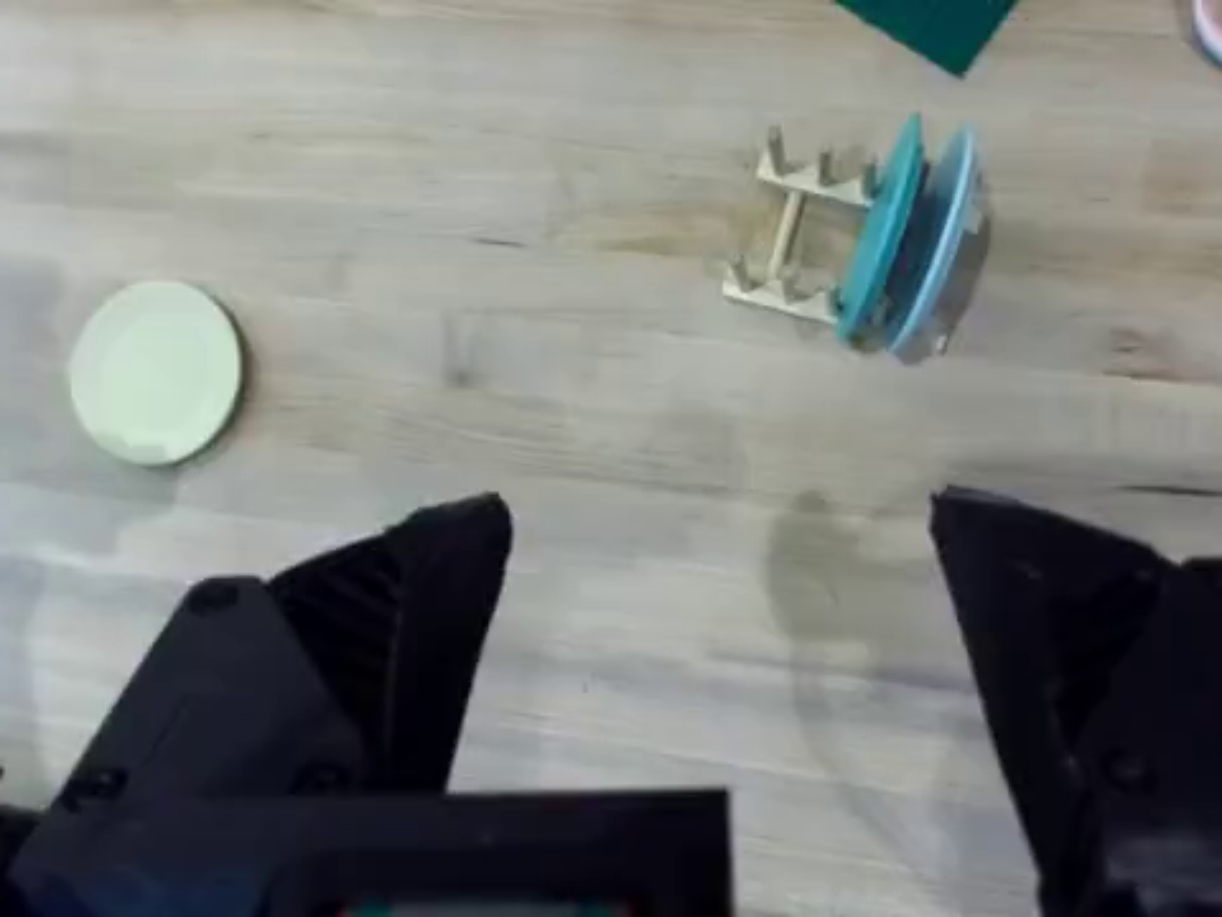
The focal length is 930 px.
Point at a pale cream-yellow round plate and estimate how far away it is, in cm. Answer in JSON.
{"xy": [156, 360], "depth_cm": 58.4}
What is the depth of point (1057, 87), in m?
0.52
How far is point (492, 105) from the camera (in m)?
0.57
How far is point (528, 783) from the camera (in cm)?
53.4
